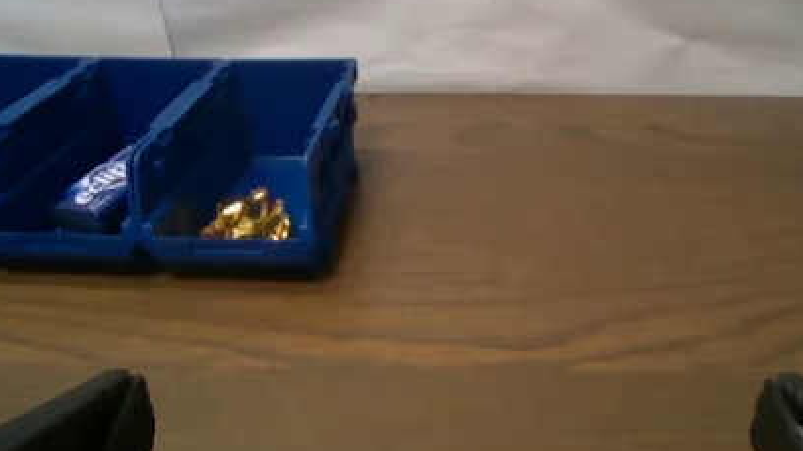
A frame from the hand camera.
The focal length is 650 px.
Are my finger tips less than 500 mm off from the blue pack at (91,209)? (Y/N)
Y

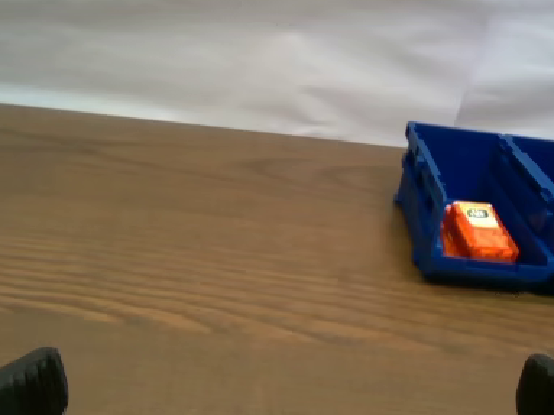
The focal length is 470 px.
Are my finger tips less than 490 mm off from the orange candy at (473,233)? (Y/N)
Y

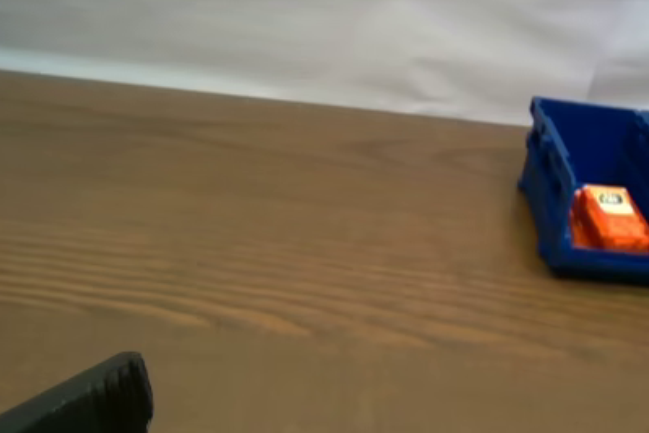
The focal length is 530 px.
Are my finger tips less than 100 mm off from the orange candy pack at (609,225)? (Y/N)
N

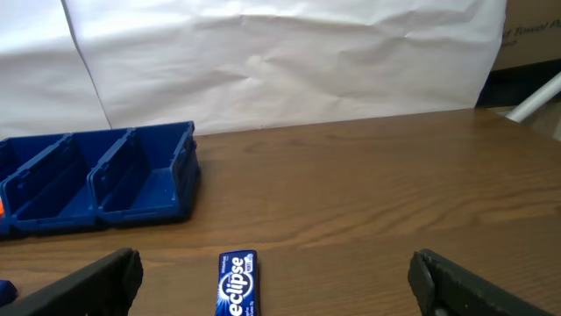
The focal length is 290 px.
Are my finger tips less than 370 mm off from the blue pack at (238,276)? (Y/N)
Y

